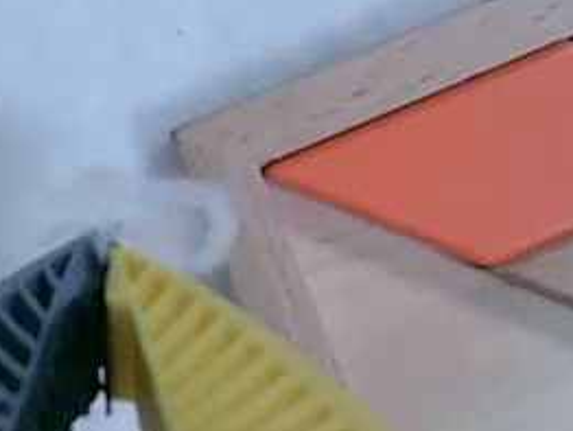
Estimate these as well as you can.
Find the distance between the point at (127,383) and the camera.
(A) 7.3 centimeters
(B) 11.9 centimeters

B

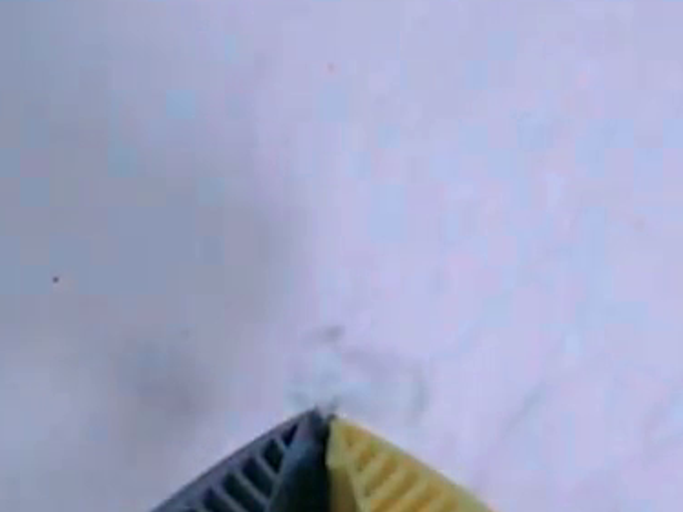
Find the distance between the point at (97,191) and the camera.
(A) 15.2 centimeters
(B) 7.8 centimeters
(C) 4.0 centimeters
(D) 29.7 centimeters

A

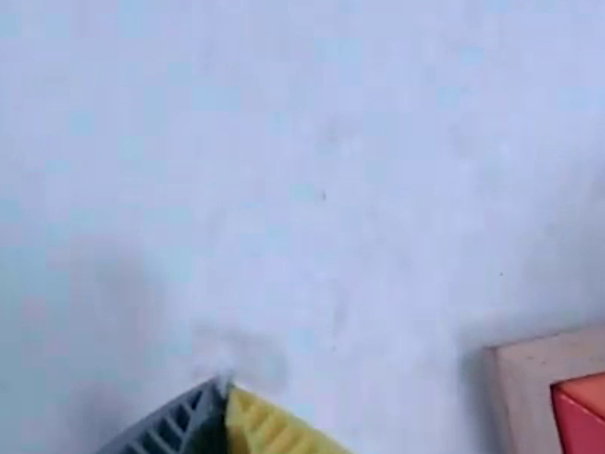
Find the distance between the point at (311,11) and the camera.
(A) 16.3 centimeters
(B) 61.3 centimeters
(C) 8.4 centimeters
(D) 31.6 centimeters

A

